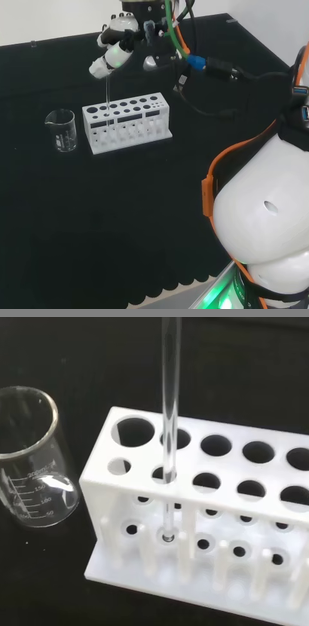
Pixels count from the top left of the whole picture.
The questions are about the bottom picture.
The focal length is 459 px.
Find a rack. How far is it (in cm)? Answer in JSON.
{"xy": [246, 536], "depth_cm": 36.4}
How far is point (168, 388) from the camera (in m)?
0.229
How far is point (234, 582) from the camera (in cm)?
34.0
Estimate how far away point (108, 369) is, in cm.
49.3
